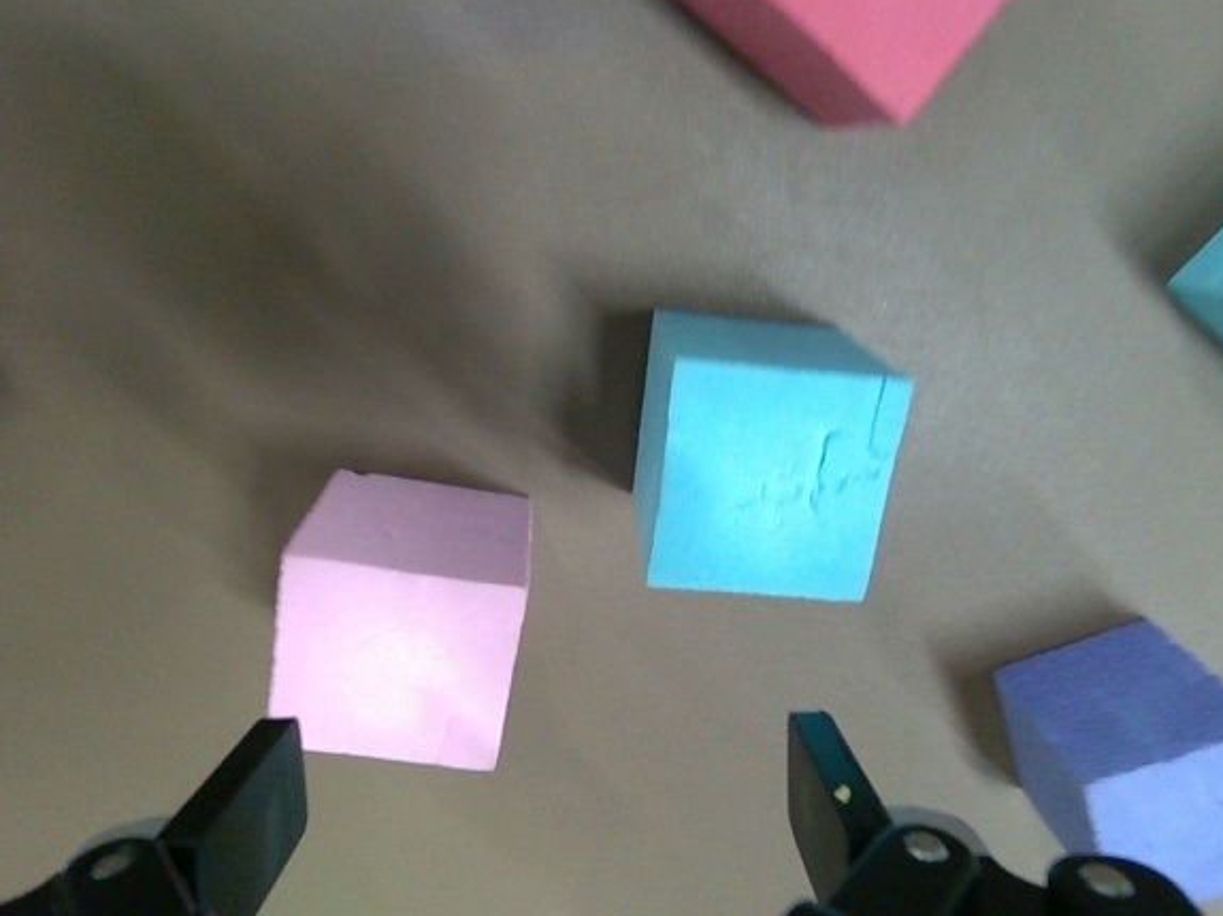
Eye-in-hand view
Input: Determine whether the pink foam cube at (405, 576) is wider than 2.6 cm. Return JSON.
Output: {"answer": true}
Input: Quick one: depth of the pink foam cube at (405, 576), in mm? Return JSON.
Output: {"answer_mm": 210}
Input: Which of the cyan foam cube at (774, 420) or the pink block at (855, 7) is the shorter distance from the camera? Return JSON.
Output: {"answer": "pink block"}
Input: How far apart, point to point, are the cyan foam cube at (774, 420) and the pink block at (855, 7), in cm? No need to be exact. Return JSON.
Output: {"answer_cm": 9}
